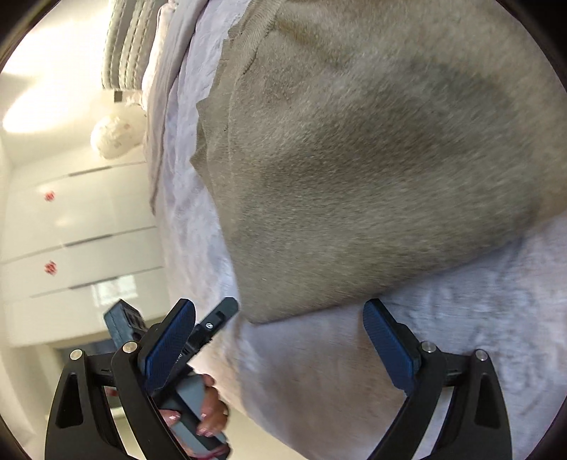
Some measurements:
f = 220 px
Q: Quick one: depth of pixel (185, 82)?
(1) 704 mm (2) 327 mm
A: 2
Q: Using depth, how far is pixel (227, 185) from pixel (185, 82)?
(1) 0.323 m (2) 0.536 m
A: 1
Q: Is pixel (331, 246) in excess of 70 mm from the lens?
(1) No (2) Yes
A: 2
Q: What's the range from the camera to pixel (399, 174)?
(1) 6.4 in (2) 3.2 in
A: 2
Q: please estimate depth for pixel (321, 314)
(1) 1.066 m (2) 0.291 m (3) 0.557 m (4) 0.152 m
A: 4
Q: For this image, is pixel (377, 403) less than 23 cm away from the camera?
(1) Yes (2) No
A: 1
